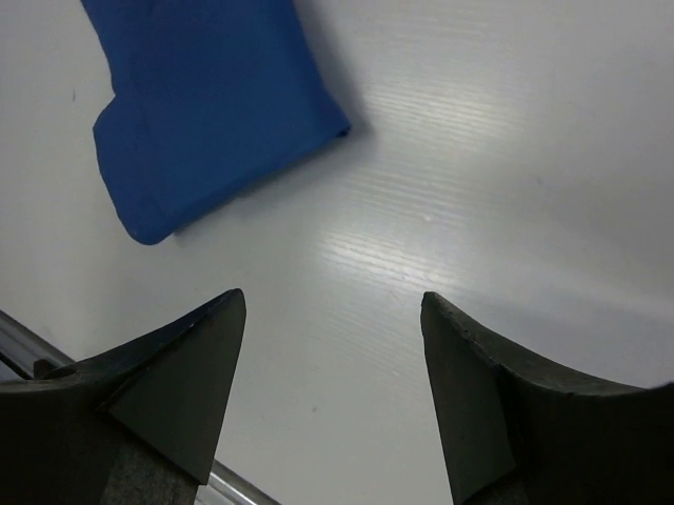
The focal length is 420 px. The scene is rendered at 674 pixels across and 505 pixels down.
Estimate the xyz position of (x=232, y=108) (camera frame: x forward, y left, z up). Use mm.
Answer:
(252, 69, 87)

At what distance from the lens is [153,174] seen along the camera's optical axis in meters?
0.299

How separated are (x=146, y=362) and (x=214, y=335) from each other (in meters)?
0.033

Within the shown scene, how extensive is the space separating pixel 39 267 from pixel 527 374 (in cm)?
59.0

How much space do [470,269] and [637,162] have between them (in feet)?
0.328

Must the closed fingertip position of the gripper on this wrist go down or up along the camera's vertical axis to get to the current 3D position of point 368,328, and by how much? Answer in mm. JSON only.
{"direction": "down", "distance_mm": 36}

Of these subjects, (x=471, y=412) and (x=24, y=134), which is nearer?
(x=471, y=412)

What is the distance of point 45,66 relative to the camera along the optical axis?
0.430 m

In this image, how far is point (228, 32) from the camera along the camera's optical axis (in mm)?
245

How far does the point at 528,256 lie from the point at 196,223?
0.263 meters

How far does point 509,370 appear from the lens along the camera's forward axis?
7.7 centimetres

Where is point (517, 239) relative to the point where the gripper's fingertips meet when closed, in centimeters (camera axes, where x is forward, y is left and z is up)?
(8.4, -10.3, 2.5)

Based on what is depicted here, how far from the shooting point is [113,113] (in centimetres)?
30.9

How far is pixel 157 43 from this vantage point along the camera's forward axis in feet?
0.915

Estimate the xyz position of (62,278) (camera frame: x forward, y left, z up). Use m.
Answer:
(0.479, 0.331, -0.033)

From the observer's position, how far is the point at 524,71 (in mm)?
218

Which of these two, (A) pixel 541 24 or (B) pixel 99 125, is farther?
(B) pixel 99 125

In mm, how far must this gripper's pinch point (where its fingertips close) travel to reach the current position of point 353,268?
139

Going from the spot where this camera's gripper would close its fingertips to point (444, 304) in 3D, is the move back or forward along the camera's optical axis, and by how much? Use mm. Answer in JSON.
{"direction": "back", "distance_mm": 22}

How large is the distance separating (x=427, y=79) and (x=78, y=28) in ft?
1.175

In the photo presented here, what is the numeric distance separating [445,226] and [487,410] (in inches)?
7.21

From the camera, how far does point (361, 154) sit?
0.271 meters

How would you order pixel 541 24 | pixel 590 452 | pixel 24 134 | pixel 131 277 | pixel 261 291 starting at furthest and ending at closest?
1. pixel 24 134
2. pixel 131 277
3. pixel 261 291
4. pixel 541 24
5. pixel 590 452

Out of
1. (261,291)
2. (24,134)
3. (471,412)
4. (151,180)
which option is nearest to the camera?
(471,412)

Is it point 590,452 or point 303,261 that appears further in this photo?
point 303,261

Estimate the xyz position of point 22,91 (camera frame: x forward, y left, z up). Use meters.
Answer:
(0.457, 0.361, 0.178)

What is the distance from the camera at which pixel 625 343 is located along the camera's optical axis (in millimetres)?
216
